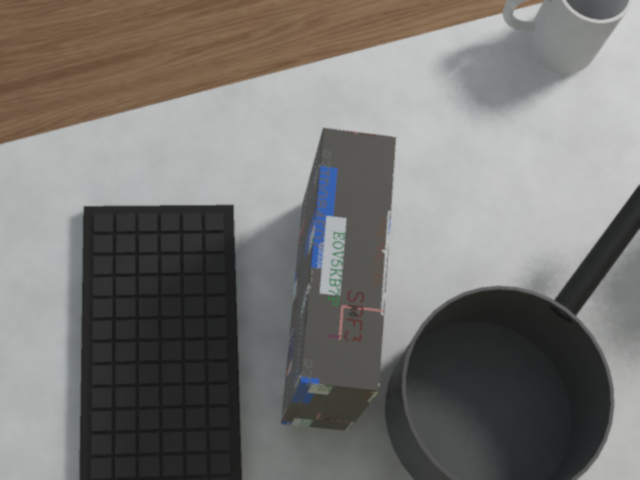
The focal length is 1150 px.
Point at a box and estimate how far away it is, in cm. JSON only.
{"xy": [340, 281], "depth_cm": 84.4}
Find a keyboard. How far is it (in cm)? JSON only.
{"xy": [159, 344], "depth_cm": 96.5}
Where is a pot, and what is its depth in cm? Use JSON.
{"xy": [509, 379], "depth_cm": 100.0}
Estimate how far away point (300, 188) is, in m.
1.04
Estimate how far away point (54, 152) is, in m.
1.02
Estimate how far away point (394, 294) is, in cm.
101.7
